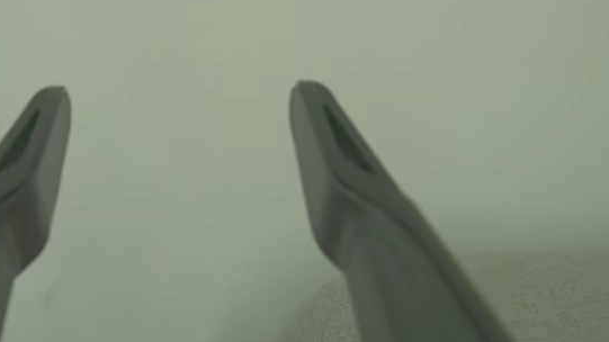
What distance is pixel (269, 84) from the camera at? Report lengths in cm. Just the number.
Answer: 43.3
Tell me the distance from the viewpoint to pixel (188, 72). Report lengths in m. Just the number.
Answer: 0.419
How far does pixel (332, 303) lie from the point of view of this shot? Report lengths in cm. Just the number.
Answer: 37.7
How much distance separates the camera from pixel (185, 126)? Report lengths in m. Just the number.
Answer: 0.444
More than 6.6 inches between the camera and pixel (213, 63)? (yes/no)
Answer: yes
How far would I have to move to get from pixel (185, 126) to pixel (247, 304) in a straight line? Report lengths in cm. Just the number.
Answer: 19.3
